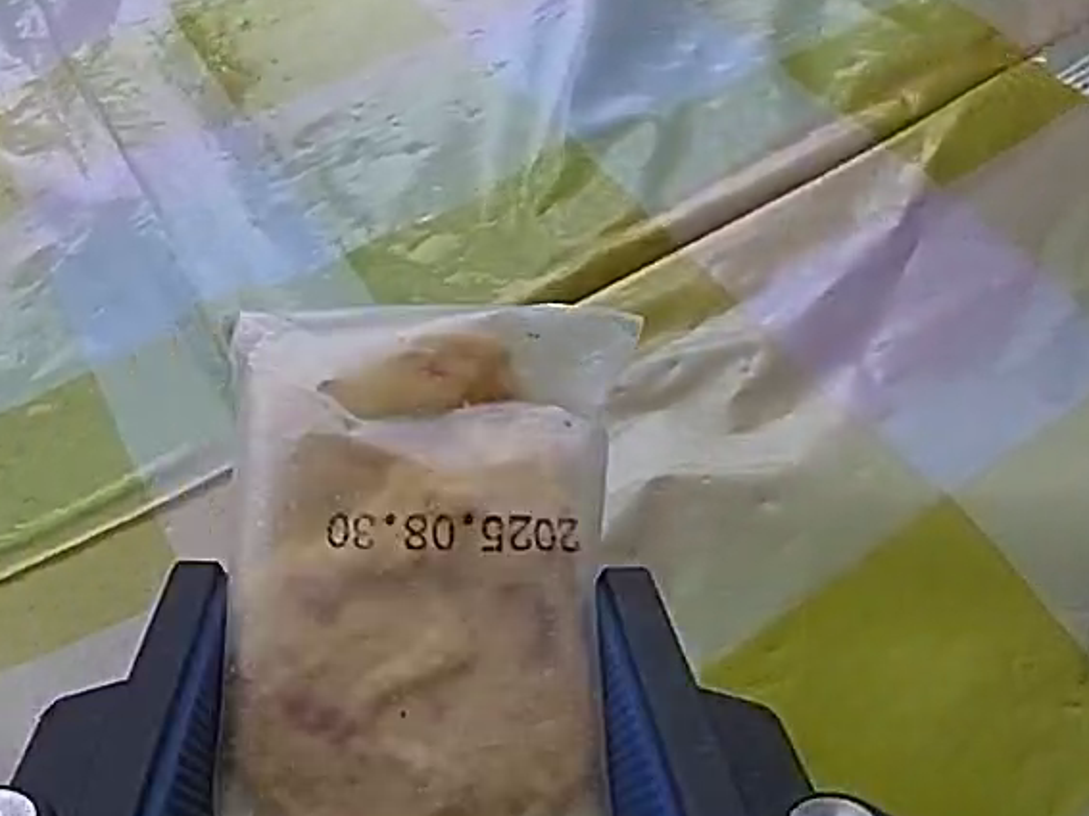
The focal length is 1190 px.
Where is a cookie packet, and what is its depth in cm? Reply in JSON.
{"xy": [425, 601], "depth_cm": 10.6}
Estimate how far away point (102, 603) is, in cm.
18.7
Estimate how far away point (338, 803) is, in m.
0.098
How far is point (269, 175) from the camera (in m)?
0.258
